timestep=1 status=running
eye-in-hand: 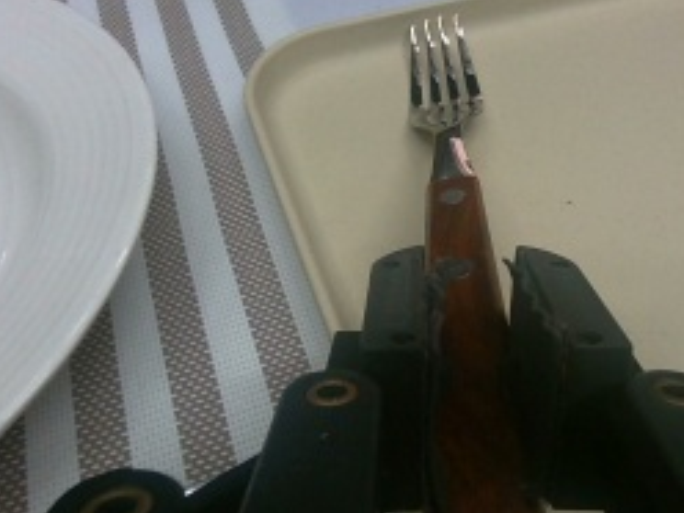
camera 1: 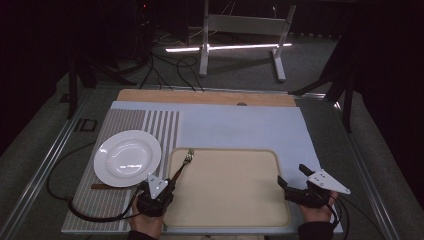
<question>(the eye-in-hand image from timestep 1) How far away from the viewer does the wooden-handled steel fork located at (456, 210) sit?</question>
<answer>About 14.2 centimeters.</answer>
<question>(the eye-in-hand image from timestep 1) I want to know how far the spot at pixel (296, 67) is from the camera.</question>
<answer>About 21.9 centimeters.</answer>
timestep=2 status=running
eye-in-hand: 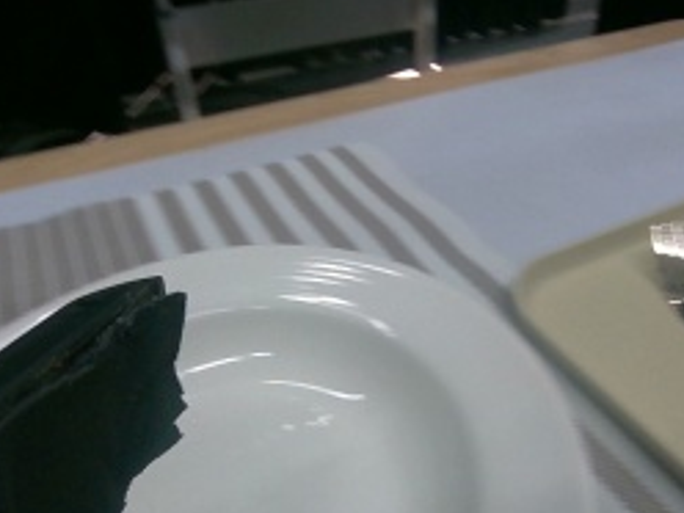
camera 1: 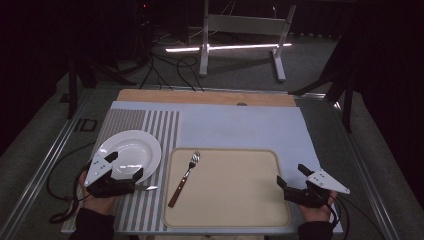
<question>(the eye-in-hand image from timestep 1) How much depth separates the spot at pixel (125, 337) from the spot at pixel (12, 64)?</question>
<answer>It's 3.0 centimeters farther away.</answer>
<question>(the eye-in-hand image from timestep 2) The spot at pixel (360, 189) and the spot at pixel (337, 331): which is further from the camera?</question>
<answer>The spot at pixel (360, 189) is farther.</answer>
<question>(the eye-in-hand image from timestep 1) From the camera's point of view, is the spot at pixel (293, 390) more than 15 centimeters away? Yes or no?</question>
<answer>No</answer>
